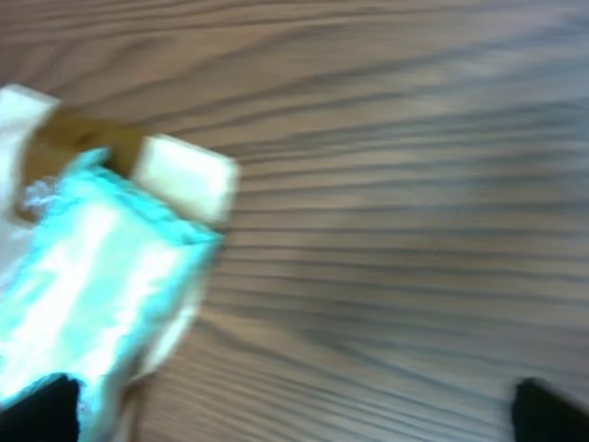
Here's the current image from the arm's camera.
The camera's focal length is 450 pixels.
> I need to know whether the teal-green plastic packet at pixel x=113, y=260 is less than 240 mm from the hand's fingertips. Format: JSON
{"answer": true}
